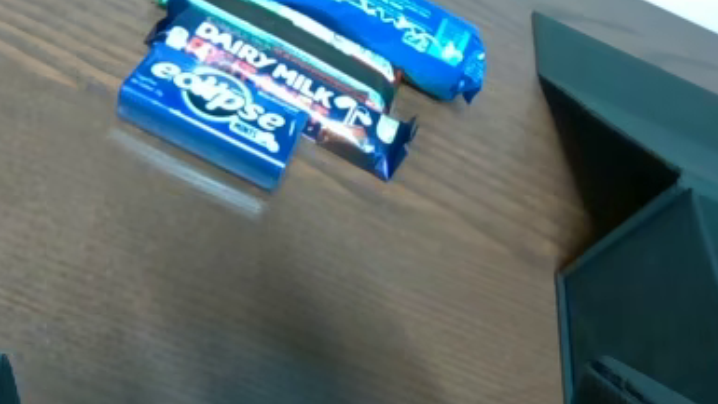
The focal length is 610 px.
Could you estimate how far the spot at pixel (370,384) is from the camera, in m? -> About 0.239 m.
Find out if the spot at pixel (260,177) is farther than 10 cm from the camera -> yes
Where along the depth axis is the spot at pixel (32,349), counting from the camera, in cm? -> Roughly 19.2 cm from the viewpoint.
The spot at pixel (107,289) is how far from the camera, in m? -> 0.214 m or so.
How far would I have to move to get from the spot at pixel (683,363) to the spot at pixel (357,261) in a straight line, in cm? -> The distance is about 12.5 cm.
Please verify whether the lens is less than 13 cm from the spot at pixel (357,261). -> no
